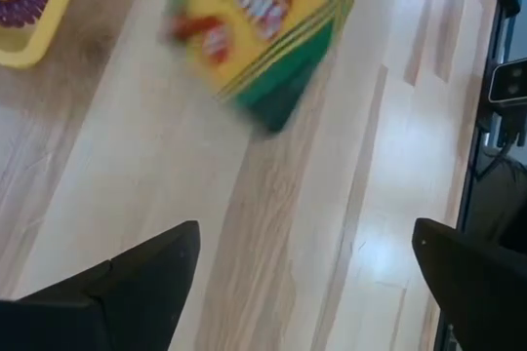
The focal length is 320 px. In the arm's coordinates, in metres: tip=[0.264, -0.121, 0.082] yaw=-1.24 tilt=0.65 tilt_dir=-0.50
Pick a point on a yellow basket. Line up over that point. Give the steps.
Yellow basket: pixel (12, 40)
Spot straight below the gripper: (222, 220)
Error right in the picture ≈ -0.099 m
Error up in the picture ≈ 0.076 m
Picture right, in the arm's axes = (cos(yaw), sin(yaw)) = (cos(-1.24), sin(-1.24)) = (0.325, -0.946)
Picture up, in the arm's axes = (-sin(yaw), cos(yaw)) = (0.946, 0.325)
Move = error right × picture right + error up × picture up = -0.099 × (0.325, -0.946) + 0.076 × (0.946, 0.325) = (0.040, 0.118) m
Goal = tip + move = (0.264, -0.121) + (0.040, 0.118) = (0.304, -0.003) m
Length of the move = √(0.040² + 0.118²) = 0.125 m
Lined up already (within 0.02 m)? 0.125 ≥ 0.02, so no
